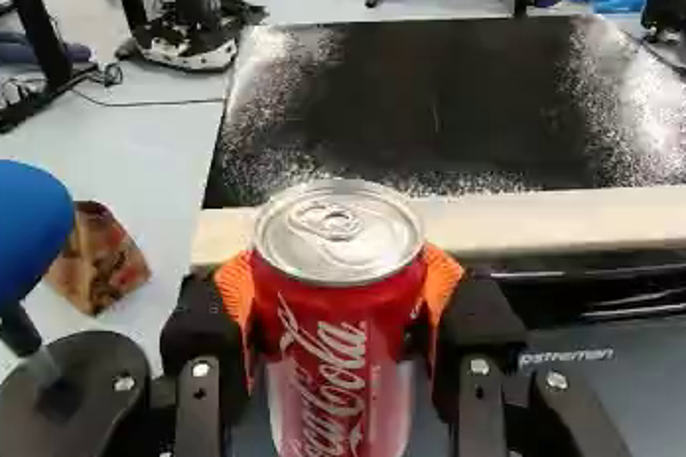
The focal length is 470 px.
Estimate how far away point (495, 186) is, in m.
0.349
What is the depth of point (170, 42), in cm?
216.7
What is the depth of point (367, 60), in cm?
51.5
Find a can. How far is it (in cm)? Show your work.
Location: (338, 243)
Edge pixels: (261, 334), (407, 334)
Span in the image = 407 − 261 = 146 px
True span ≈ 4.8 cm
Depth = focal length × true span / span in the image = 470 × 4.8 / 146 = 15.5 cm
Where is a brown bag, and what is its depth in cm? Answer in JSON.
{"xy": [101, 264], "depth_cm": 110.3}
